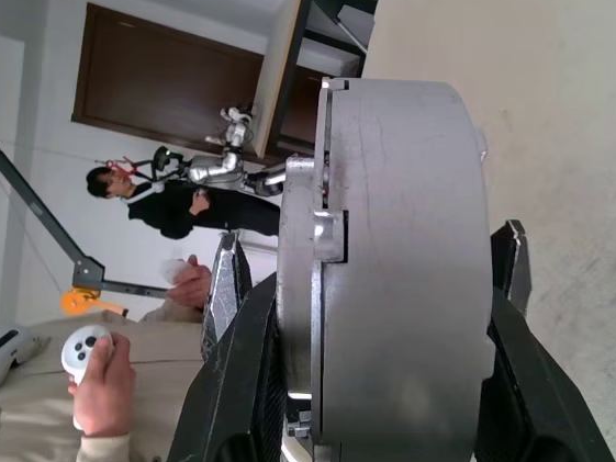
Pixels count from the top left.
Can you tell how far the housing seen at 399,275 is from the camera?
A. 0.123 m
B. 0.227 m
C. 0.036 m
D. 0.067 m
D
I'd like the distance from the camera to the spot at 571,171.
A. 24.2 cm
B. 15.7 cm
A
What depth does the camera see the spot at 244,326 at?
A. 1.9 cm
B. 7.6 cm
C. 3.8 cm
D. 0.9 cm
B
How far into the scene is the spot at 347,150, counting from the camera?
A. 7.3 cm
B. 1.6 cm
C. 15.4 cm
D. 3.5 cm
A
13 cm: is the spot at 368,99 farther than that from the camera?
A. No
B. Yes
A
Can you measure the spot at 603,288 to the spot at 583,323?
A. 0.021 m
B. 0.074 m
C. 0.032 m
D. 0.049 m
A
